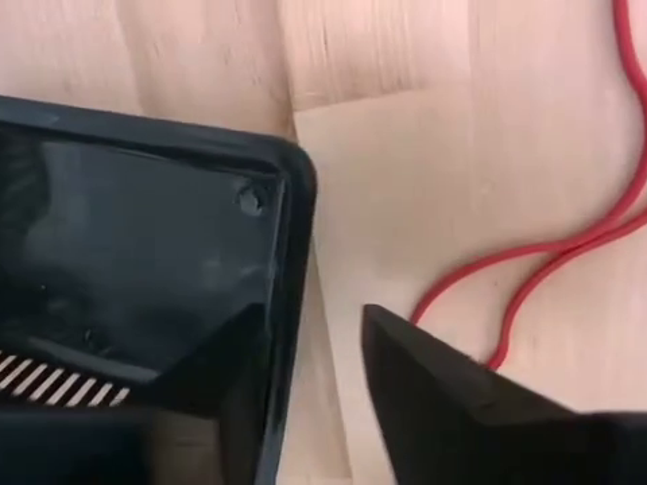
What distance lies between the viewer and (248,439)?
0.264 ft

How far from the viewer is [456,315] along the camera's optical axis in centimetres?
13.3

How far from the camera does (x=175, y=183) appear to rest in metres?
0.12

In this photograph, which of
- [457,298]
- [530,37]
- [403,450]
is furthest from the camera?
[457,298]

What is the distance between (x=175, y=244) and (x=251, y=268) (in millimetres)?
25

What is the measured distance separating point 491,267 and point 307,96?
70 millimetres

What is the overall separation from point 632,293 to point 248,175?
10.8 centimetres

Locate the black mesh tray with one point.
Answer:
[69,243]

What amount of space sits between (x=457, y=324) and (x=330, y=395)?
49mm

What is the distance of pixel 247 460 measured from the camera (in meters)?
0.08

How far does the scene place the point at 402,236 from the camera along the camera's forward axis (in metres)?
0.13

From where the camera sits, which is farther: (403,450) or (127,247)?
(127,247)

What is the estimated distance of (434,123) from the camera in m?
0.12

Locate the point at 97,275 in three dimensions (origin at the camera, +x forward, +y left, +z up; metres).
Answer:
(0.137, 0.074, -0.011)

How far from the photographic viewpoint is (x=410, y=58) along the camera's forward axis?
114mm

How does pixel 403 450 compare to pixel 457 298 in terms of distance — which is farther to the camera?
pixel 457 298

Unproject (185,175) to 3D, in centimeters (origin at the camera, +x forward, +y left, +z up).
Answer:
(12.3, 4.0, 1.9)

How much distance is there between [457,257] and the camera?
0.13 m
